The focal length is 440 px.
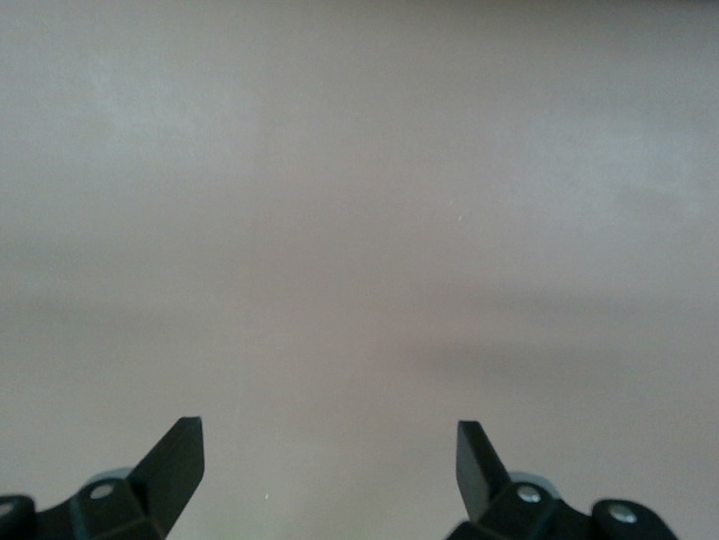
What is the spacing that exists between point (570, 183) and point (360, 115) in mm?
274

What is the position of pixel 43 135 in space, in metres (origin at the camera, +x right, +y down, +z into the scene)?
(-0.383, -0.163, 0.517)

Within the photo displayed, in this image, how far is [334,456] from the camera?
60.9 centimetres

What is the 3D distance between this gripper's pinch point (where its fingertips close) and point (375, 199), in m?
0.405

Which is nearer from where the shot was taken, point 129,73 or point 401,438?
point 129,73

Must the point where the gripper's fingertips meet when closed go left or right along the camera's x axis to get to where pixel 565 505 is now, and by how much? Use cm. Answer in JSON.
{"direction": "right", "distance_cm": 6.2}

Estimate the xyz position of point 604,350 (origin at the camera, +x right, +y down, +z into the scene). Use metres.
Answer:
(0.327, 0.106, 0.583)

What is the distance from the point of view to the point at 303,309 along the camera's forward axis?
566mm

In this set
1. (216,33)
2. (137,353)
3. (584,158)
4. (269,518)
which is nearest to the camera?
(216,33)

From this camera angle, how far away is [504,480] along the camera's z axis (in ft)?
0.378

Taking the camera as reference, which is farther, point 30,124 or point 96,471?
point 96,471

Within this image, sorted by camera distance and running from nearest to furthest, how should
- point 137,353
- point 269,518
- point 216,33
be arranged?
point 216,33
point 137,353
point 269,518

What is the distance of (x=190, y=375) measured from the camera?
0.581m

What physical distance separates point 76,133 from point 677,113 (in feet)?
2.391

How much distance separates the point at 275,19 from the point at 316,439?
1.754 ft

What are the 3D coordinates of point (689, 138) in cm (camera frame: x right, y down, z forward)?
(40.4, -16.4, 53.2)

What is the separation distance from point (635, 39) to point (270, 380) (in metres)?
0.618

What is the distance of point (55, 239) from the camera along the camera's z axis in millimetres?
541

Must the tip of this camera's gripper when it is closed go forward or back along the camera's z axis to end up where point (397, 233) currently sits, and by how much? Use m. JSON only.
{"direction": "forward", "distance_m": 0.385}

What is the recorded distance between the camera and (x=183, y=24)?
49.6cm

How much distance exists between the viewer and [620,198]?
21.43 inches

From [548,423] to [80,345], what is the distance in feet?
2.112

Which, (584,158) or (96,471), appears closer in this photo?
(584,158)

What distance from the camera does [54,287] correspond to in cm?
55.4

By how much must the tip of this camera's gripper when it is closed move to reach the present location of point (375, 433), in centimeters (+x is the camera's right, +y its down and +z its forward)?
(2.9, 16.5, 43.9)

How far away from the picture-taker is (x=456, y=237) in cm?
55.1

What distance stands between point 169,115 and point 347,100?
0.702ft
